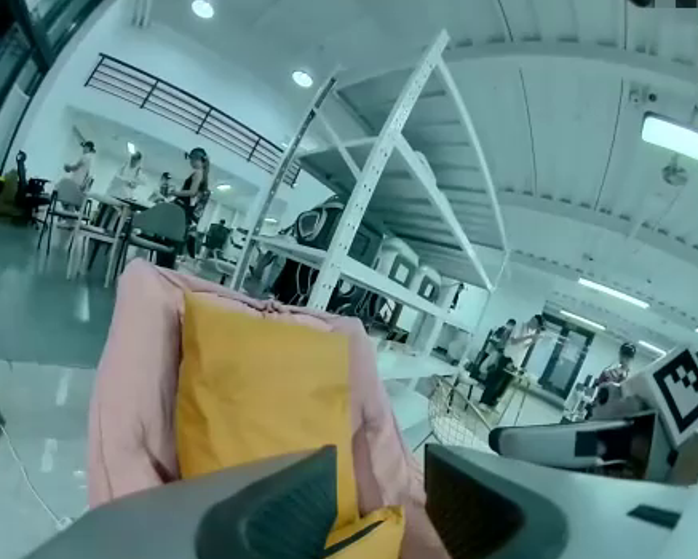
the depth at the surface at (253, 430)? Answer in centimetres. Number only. 31.2
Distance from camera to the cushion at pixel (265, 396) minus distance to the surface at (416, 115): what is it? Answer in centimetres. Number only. -72.6
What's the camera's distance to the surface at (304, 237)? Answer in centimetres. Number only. 93.0
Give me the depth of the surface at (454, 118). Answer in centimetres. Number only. 98.1
